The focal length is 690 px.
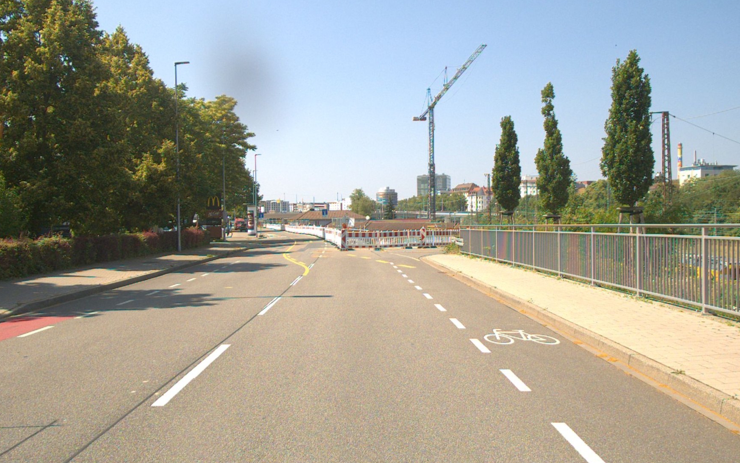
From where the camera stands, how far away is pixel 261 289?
55.9 ft

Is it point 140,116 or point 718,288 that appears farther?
point 140,116

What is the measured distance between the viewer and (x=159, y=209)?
36.1 metres

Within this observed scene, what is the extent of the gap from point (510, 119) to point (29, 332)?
2528 cm

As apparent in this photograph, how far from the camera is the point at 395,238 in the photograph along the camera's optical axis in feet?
137

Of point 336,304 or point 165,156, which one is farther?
point 165,156

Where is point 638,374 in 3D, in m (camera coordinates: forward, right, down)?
(7.31, 2.86, 1.45)

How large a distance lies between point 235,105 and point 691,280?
61.6 metres

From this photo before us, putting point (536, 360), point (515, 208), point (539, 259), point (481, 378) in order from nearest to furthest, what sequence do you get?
point (481, 378), point (536, 360), point (539, 259), point (515, 208)

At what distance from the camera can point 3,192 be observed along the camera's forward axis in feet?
72.5

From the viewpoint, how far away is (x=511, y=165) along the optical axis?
31994mm

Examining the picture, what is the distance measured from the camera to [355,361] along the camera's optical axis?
7.77 m

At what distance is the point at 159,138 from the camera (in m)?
37.7

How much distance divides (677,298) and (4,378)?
989 centimetres

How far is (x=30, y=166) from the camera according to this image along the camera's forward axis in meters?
26.0

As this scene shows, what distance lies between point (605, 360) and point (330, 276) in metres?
13.2

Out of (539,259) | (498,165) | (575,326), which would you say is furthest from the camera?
(498,165)

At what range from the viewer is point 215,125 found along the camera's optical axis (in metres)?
65.9

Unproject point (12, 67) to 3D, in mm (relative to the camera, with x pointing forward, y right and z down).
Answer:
(23919, -12475, -5441)

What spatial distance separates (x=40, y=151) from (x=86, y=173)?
2.54 metres

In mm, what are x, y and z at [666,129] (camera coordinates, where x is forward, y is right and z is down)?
(56423, 24340, -8001)

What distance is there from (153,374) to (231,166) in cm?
6139

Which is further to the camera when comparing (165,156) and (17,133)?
(165,156)
